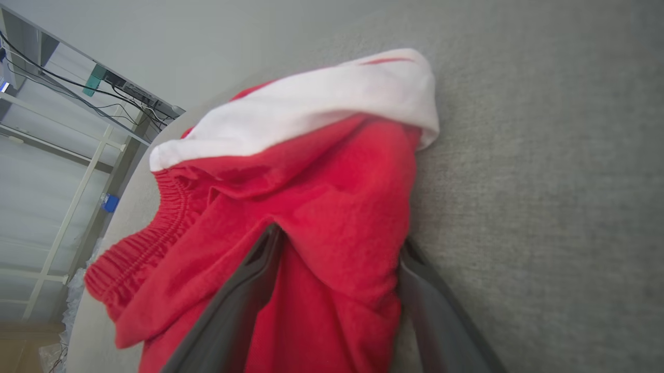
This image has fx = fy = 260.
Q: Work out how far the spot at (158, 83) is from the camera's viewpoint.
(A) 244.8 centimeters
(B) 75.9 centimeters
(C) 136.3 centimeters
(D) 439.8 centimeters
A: (B)
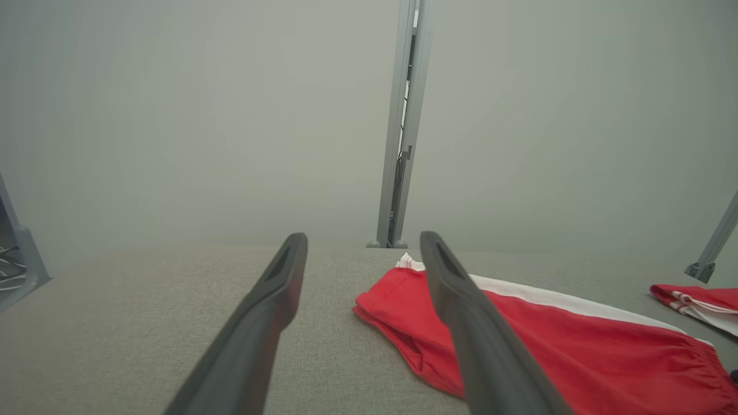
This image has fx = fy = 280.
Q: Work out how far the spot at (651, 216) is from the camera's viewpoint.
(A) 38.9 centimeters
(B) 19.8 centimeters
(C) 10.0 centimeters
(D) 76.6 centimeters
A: (D)
